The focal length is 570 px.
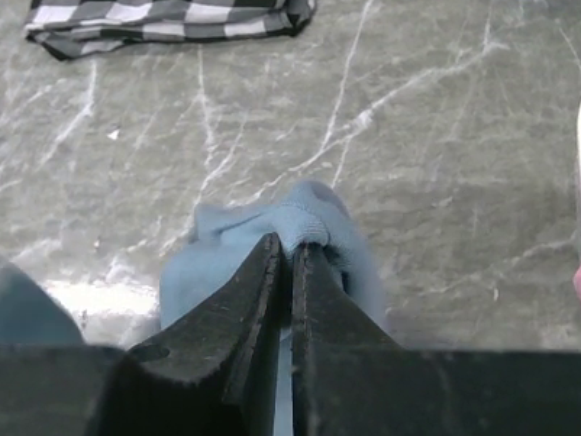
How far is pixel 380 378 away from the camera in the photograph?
0.033 m

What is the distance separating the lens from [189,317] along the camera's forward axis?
0.092 metres

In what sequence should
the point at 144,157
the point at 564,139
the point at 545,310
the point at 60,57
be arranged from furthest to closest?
the point at 60,57 > the point at 144,157 > the point at 564,139 > the point at 545,310

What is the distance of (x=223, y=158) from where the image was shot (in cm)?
51.4

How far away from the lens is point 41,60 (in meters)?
0.570

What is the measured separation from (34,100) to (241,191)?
0.233m

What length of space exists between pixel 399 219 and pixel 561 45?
22.4 cm

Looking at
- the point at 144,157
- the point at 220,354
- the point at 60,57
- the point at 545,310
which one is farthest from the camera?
the point at 60,57

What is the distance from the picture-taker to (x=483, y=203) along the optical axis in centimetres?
47.2

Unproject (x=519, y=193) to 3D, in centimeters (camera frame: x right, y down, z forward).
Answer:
(19.2, -2.1, 47.1)

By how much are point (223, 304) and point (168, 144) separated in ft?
1.463

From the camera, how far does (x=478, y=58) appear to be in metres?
0.508

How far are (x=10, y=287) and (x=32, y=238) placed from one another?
0.045 metres

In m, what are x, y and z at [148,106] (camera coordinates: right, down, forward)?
(-0.134, -0.106, 0.538)

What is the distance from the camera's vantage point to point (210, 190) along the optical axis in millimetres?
507

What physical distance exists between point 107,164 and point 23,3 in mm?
220

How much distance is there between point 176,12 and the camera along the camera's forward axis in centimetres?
51.9

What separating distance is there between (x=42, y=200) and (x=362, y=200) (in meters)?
0.290

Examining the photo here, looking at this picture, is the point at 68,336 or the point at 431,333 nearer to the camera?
the point at 431,333

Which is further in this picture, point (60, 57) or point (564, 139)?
point (60, 57)

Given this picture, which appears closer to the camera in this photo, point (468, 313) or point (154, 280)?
point (468, 313)

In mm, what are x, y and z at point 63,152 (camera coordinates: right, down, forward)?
(-213, -61, 536)

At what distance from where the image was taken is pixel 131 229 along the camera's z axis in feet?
1.662
